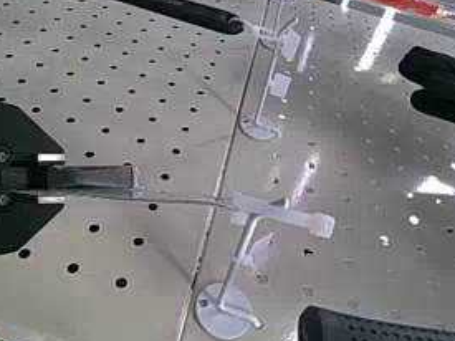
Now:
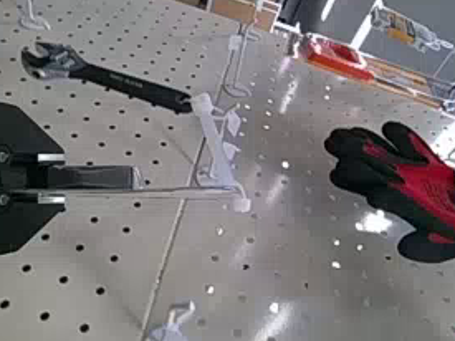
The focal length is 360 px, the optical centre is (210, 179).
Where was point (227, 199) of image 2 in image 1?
[277, 148]
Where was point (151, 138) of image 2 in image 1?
[186, 85]
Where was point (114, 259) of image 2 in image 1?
[153, 207]
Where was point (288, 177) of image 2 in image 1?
[344, 129]
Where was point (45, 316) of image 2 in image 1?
[73, 269]
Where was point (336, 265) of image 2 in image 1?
[414, 220]
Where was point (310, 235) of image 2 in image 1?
[378, 187]
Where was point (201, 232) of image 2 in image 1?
[252, 181]
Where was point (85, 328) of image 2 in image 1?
[122, 283]
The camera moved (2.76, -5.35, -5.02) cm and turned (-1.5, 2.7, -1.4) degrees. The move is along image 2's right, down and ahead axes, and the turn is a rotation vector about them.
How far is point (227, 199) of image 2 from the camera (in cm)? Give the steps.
Match in image 1: (277, 148)
Lens distortion: small
Without the rotation = (277, 148) rotated by (1.5, -2.7, 1.4) degrees = (261, 140)
Shift in y = 140 − 199 = -59 px
Pixels from centre = 140 − 179 = -39 px
Depth = (focal length × move down − pixels from centre × move ahead) / shift = (360 × (-5.35) − (-39) × (-5.02)) / (-59) = (-1926 − 195.78) / (-59) = -2121.78 / (-59) = 36.0 cm
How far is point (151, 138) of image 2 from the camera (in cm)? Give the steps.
Match in image 1: (186, 85)
Lens distortion: small
Without the rotation = (186, 85) rotated by (1.5, -2.7, 1.4) degrees = (171, 74)
Shift in y = 74 − 138 = -64 px
Pixels from centre = 74 − 179 = -105 px
Depth = (focal length × move down − pixels from centre × move ahead) / shift = (360 × (-5.35) − (-105) × (-5.02)) / (-64) = (-1926 − 527.1) / (-64) = -2453.1 / (-64) = 38.3 cm
